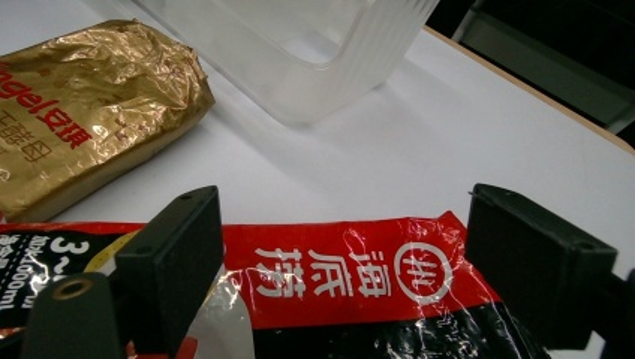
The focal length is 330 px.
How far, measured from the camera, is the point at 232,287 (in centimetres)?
10.6

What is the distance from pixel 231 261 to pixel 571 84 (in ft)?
5.804

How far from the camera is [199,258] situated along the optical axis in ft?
0.250

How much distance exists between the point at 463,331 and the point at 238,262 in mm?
92

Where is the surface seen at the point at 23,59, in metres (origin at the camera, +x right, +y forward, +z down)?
(-0.137, 0.151, -0.056)

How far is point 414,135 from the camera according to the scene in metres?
0.248

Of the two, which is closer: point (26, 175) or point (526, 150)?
point (26, 175)

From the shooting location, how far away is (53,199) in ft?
0.419

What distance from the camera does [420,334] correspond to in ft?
0.408

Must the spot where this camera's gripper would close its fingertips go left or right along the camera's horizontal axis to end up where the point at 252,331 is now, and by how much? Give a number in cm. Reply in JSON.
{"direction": "left", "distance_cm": 2.9}

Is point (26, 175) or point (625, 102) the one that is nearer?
point (26, 175)

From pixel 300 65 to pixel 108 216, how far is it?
11.8 centimetres

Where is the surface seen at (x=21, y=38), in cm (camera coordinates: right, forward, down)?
(-18.3, 20.1, -8.8)

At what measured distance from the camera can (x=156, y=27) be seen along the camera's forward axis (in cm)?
24.5

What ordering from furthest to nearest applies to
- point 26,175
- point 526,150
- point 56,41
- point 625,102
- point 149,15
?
point 625,102, point 526,150, point 149,15, point 56,41, point 26,175

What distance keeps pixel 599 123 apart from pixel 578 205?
5.277 feet

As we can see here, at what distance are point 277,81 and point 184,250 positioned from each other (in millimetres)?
142

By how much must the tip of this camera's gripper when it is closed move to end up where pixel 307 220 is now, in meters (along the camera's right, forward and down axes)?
(-0.014, 0.062, 0.016)

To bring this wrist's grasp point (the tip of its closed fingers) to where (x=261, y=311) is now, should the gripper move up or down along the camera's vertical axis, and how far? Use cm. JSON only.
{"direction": "down", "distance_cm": 3.7}

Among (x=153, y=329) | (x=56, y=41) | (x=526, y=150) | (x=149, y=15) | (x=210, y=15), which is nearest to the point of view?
(x=153, y=329)

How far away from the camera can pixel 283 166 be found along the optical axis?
0.635ft

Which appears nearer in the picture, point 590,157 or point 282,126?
point 282,126

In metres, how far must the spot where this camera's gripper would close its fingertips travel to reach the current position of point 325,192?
0.078

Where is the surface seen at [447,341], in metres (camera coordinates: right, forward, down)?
(0.050, 0.125, 0.063)

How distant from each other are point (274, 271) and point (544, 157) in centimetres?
27.4

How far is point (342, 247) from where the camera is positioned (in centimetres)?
13.4

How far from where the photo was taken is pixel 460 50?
42.1cm
